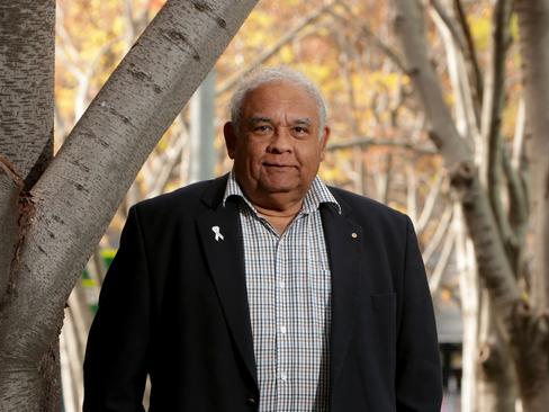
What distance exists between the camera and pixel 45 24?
3277 millimetres

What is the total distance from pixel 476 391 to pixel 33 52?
6.09m

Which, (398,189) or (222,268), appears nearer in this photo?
(222,268)

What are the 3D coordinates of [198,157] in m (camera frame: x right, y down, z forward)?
(-0.62, -0.40, 10.90)

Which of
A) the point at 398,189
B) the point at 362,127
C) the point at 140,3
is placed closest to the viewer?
the point at 140,3

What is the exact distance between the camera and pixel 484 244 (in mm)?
7252

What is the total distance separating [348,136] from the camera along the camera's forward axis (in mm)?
19209

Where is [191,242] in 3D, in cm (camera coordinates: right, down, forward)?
(-21, 9, 335)

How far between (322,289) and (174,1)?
790mm

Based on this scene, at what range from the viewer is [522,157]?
9.17m

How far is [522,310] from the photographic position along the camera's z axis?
6.96 m

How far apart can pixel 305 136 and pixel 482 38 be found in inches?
508

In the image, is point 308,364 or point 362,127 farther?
point 362,127

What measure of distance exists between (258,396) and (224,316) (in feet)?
0.68

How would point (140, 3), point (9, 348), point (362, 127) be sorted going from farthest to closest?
point (362, 127) > point (140, 3) > point (9, 348)

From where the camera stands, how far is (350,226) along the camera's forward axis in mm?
3433

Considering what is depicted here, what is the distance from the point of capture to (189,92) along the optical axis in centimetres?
314

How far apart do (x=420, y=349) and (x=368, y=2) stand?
46.5ft

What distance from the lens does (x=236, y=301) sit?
10.6ft

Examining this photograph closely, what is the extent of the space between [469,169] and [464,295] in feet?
12.1

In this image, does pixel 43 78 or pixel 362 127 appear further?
pixel 362 127

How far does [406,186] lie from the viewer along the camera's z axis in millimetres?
21730

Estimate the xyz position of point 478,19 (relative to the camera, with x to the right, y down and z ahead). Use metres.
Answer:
(2.41, -2.20, 15.89)
